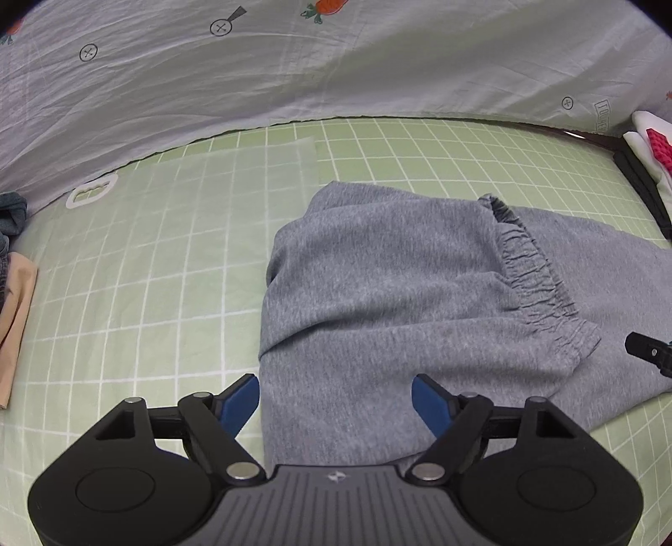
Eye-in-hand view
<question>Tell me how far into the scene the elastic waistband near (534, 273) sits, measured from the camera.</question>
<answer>About 21.4 cm.</answer>
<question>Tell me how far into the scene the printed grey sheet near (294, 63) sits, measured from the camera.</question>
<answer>About 33.2 cm.</answer>
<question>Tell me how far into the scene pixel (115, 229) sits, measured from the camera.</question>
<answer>About 28.3 cm.</answer>
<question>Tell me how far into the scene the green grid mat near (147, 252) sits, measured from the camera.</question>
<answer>About 26.7 cm.</answer>
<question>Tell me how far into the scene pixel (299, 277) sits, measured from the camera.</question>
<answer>About 21.9 cm.</answer>
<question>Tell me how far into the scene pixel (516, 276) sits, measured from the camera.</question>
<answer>About 21.9 cm.</answer>
